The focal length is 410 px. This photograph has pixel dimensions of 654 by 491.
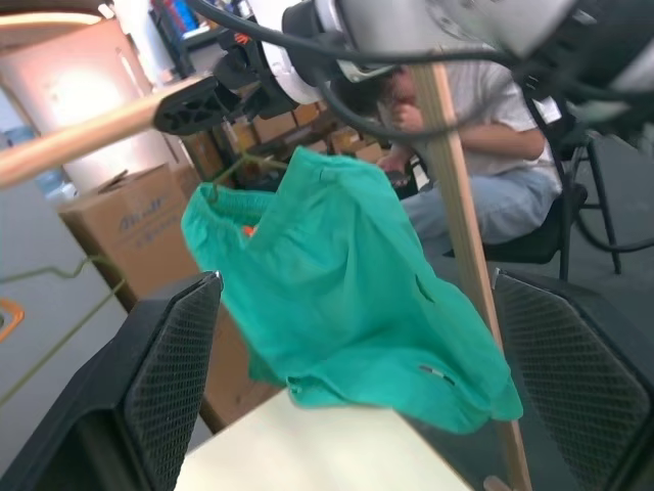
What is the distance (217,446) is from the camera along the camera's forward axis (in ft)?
1.304

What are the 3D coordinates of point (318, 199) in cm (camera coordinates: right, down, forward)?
(-0.7, -4.6, 38.5)

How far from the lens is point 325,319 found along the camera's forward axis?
0.437 m

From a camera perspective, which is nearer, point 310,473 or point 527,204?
point 310,473

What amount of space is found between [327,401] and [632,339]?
0.346 meters

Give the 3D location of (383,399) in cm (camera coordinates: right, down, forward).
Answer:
(5.2, 13.6, 36.1)

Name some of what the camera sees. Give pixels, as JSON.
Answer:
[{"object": "seated person", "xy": [480, 153]}, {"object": "thin dark wire hanger", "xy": [245, 157]}]

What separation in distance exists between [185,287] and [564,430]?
0.083 metres

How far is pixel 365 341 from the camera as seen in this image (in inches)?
16.64

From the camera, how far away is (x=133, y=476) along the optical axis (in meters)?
0.064

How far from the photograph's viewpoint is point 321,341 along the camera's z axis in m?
0.446

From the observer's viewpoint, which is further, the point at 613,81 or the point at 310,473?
the point at 310,473

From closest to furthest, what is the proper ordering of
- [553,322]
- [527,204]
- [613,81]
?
[553,322] < [613,81] < [527,204]

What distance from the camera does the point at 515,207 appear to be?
107.1cm

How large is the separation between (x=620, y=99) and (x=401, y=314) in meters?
0.260

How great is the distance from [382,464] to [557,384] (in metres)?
0.282

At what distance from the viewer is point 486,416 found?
357mm

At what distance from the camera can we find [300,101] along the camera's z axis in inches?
10.38
